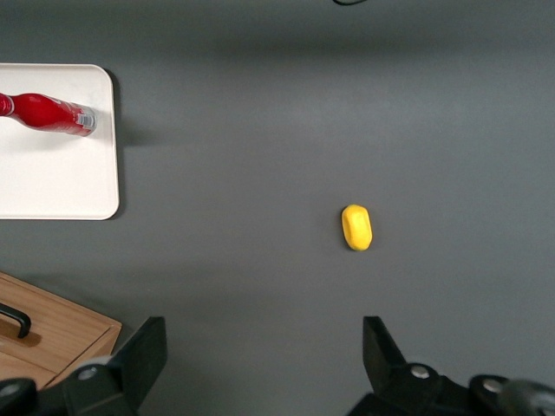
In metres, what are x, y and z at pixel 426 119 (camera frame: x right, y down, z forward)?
(0.255, -0.158, 0.585)

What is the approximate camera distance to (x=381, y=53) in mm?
568

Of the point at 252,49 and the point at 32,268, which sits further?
the point at 32,268

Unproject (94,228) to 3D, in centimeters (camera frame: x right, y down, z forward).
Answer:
(-33.9, 3.6, 60.0)

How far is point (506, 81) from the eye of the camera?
57.9cm

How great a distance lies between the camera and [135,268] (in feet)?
2.007

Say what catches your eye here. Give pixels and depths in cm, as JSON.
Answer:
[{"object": "tray", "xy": [62, 181], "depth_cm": 58.7}]

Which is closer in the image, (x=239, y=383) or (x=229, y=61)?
(x=229, y=61)

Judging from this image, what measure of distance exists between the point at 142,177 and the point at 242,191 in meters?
0.178

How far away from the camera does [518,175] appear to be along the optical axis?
1.978ft

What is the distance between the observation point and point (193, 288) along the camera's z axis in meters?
0.619

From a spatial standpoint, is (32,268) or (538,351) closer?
(32,268)

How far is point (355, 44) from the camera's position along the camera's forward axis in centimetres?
56.6

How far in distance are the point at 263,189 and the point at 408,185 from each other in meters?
0.262

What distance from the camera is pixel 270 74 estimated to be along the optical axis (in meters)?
0.569

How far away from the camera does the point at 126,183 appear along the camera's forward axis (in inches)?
23.23

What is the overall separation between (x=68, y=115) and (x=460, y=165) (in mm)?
649

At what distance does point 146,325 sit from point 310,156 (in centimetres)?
49.1
